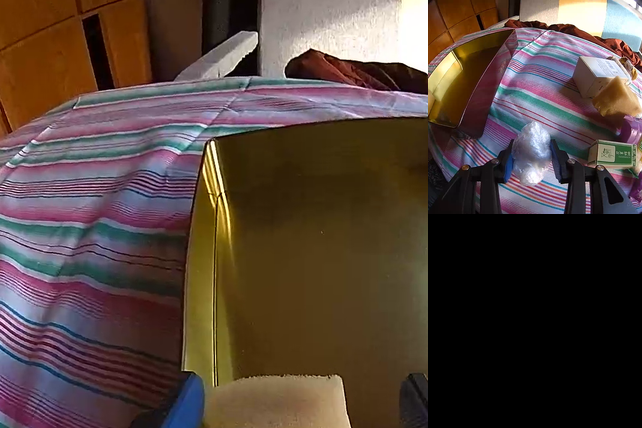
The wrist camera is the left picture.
<question>Pick the farther one: the gold tin tray @ (423, 244) or point (273, 149).</question>
<answer>point (273, 149)</answer>
<question>How much distance separates the camera from point (182, 59)?</question>
<answer>about 133.5 centimeters</answer>
<question>camera to point (195, 420) longer than camera to point (232, 56)?</question>
<answer>no</answer>
<question>Is point (418, 3) farther from the camera than point (80, 86)?</question>
<answer>no</answer>
<question>How far does point (80, 86) sit from the gold tin tray @ (423, 244)?</question>
<answer>about 105.9 centimeters</answer>
